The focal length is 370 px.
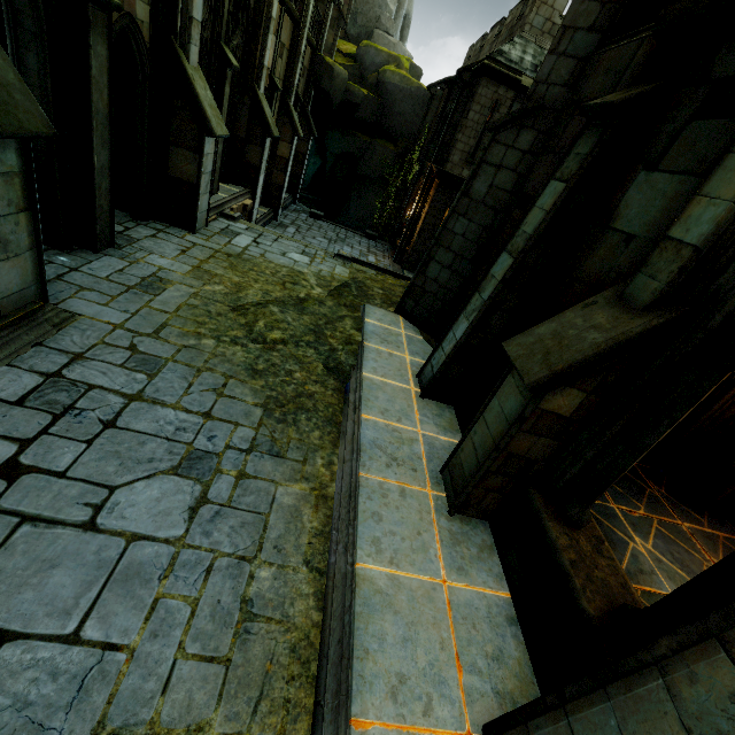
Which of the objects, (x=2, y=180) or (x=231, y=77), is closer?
(x=2, y=180)

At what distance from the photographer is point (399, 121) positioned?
2805 cm

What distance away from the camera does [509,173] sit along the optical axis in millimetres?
6891

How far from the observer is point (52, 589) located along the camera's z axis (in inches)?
112

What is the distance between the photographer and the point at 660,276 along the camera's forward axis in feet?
10.2

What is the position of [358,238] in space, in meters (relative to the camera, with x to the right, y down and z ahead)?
(-0.57, -8.60, 24.45)

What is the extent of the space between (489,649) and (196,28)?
38.8ft

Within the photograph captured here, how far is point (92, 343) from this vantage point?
5.13 m

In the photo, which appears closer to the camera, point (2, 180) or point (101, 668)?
point (101, 668)

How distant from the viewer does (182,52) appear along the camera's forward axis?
7812 millimetres

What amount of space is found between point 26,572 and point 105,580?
0.55 metres

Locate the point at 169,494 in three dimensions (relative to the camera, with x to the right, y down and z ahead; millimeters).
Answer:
(-2033, 1302, 3771)

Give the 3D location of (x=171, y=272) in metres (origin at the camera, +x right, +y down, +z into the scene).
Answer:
(-4.04, -1.95, 7.57)

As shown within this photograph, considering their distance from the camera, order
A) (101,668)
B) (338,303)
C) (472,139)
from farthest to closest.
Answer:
1. (472,139)
2. (338,303)
3. (101,668)

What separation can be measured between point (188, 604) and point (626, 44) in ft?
27.4

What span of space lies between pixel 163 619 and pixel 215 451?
1777 mm

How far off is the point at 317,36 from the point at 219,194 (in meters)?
15.9

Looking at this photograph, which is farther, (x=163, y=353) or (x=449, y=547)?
(x=163, y=353)

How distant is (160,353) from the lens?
546 centimetres

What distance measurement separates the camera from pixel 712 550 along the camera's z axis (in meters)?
4.66

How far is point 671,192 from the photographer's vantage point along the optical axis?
11.8 feet

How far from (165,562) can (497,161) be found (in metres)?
8.00

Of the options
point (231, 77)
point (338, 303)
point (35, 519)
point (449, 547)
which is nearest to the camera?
point (35, 519)
